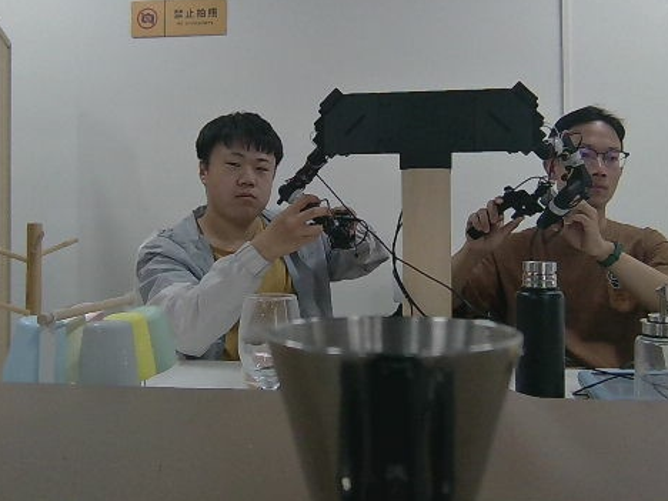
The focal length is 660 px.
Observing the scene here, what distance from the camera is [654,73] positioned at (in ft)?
7.937

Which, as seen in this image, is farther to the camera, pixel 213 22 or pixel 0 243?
pixel 213 22

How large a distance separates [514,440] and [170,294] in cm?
95.7

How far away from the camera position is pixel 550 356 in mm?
962

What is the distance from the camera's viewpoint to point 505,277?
5.869 ft

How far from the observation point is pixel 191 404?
0.645m

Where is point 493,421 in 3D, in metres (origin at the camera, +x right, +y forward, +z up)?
(0.039, 0.164, -0.042)

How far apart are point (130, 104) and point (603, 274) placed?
191.6cm

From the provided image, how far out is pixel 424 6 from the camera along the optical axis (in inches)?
99.14

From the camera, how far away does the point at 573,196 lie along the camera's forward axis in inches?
53.60

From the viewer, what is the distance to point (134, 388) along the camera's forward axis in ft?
2.312

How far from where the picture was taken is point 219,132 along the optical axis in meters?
1.518

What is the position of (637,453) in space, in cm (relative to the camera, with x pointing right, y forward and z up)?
(22.6, 49.9, -15.1)

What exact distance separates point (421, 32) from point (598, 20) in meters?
0.655

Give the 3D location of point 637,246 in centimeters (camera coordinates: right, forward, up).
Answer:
(75.2, 164.7, 1.1)

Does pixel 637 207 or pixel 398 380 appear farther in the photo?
pixel 637 207

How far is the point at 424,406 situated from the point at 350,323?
2.57 inches

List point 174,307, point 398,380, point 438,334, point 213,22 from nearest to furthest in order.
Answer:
point 398,380, point 438,334, point 174,307, point 213,22

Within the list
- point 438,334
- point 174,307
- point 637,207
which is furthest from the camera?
point 637,207

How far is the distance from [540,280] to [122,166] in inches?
82.13

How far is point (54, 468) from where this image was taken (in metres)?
0.470

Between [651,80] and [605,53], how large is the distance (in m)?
0.193

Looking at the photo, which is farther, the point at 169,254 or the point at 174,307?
the point at 169,254
